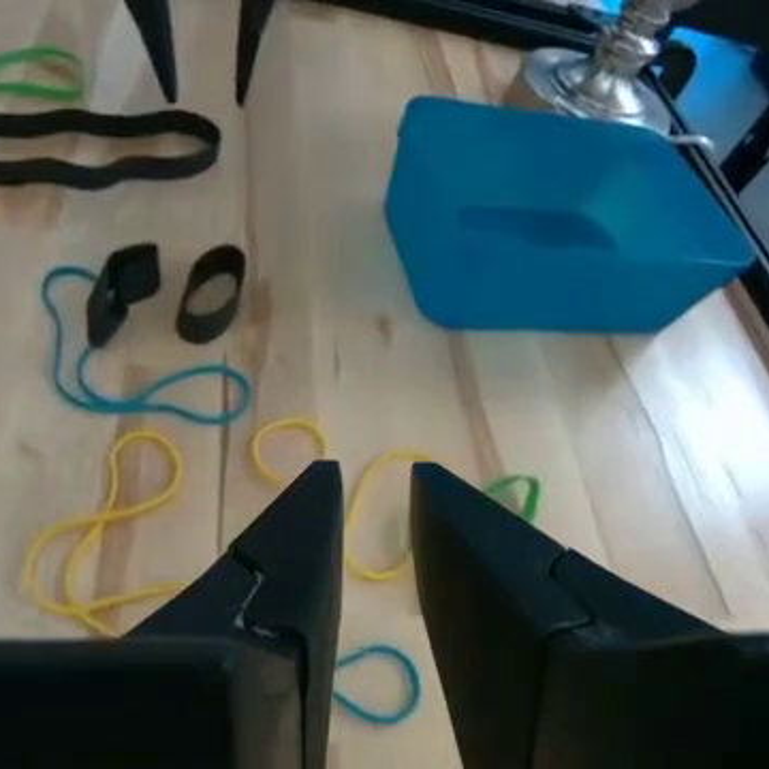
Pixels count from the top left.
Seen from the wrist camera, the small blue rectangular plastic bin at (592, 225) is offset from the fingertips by 17.2 cm right.
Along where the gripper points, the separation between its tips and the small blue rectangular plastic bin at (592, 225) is 38.7 cm.
